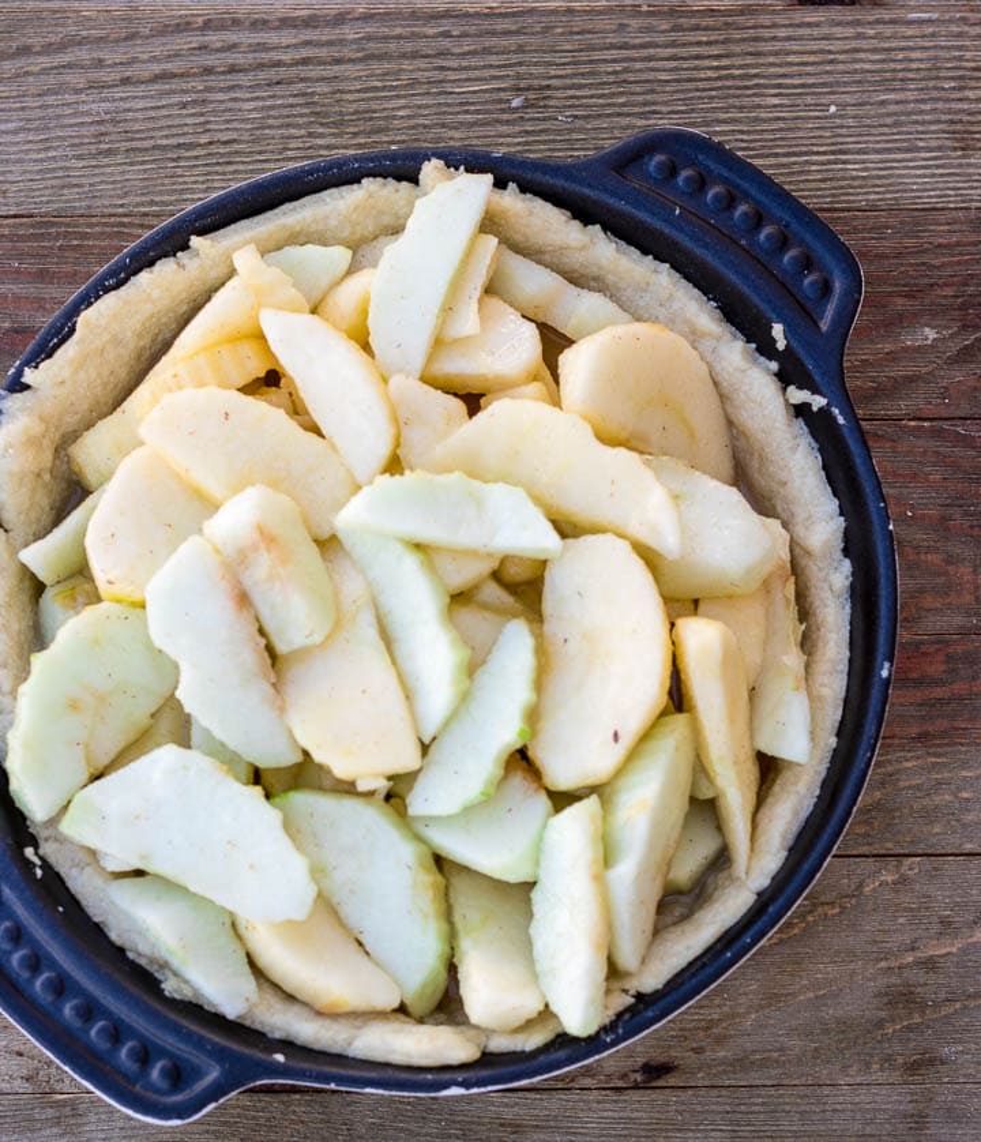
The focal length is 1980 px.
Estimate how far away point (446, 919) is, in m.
0.533
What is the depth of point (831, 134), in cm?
63.5
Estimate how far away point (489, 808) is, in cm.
53.4
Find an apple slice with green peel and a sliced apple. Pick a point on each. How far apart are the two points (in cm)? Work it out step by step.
Apple slice with green peel: at (643, 831), depth: about 51.4 cm
Sliced apple: at (721, 727), depth: about 52.7 cm
Difference across the image: about 3.4 cm
Depth difference = 52.7 - 51.4 = 1.3 cm
Total distance = sqrt(difference across the image^2 + depth difference^2) = sqrt(3.4^2 + 1.3^2) = 3.6 cm
